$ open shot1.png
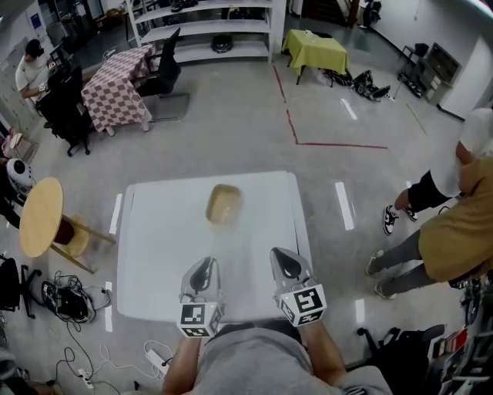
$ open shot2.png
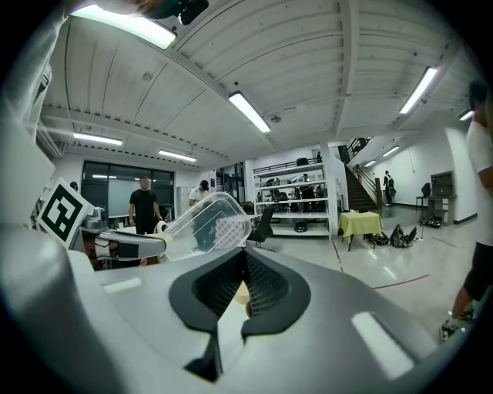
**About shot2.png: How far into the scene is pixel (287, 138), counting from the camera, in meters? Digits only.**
3.42

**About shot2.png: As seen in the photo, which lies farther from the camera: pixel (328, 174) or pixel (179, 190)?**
pixel (179, 190)

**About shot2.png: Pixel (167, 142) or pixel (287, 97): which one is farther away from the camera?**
pixel (167, 142)

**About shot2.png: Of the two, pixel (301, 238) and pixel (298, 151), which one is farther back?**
pixel (298, 151)

